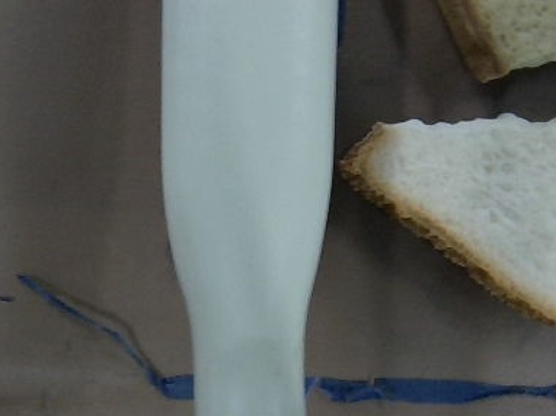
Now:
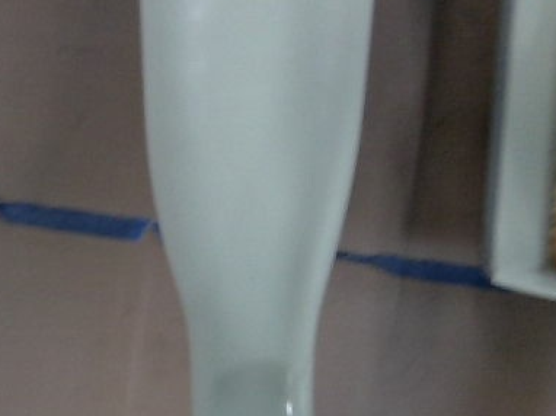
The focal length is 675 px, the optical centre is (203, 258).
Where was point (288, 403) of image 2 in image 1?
moved
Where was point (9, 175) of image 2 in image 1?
[173, 351]
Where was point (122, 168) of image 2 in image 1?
hidden
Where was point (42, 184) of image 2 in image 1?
hidden
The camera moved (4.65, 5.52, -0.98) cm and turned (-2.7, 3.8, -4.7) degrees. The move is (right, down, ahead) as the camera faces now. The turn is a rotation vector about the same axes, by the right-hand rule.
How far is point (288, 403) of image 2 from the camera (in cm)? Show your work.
Same point in image 1: it moved, so can't triangulate
Depth by eye: about 13.9 cm
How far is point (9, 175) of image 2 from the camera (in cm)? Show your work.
Same point in image 1: (173, 351)
Lens distortion: small
With the camera's turn undone = (173, 351) rotated by (2.7, -3.8, 4.7) degrees = (122, 315)
Disparity in y = 315 - 175 = 140 px
Pixels from centre = 315 - 258 = 57 px
Depth = (focal length * move down - pixels from centre * move ahead) / disparity = (675 * 5.52 - 57 * (-0.98)) / 140 = (3726 - (-55.86)) / 140 = 3781.86 / 140 = 27.0 cm
